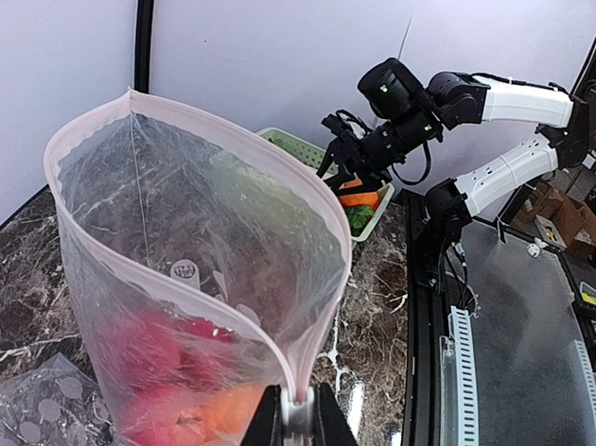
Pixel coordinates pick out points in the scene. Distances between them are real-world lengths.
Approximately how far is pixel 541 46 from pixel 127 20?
0.94 meters

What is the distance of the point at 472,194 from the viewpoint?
1.586 feet

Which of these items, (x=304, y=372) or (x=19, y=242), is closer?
(x=304, y=372)

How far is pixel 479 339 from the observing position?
0.47m

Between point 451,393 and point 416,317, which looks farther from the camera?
point 416,317

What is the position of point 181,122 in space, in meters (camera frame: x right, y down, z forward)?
(-0.064, -0.055, 0.165)

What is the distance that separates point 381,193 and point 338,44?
0.33 meters

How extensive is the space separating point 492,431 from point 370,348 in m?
0.24

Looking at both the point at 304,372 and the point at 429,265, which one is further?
the point at 429,265

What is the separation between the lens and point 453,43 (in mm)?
549

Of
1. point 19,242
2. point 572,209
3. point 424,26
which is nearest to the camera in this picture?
point 19,242

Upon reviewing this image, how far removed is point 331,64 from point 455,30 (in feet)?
0.92

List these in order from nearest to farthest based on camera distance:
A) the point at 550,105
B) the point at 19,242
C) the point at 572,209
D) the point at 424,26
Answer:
the point at 550,105 < the point at 19,242 < the point at 424,26 < the point at 572,209

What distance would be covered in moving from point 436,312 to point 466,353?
0.09 m

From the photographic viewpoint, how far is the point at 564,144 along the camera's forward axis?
39.1 centimetres

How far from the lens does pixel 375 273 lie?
0.54m

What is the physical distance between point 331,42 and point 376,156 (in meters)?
0.33

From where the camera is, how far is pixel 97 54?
0.55 m

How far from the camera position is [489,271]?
2.022ft

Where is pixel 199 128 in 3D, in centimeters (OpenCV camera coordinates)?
(-5.3, -5.1, 16.5)

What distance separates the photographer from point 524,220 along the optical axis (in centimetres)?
251.1

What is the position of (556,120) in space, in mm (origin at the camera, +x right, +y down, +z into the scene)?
(400, -158, 373)

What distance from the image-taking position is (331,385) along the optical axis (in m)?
0.38
